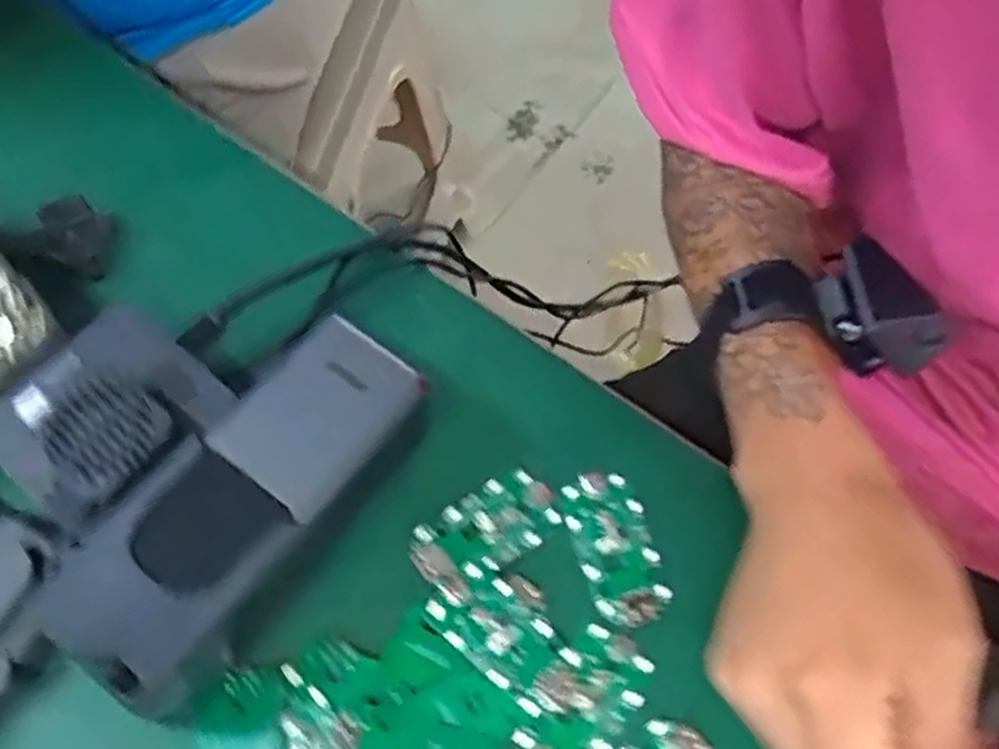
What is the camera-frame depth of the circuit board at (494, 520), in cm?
35.7
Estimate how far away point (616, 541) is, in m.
0.356
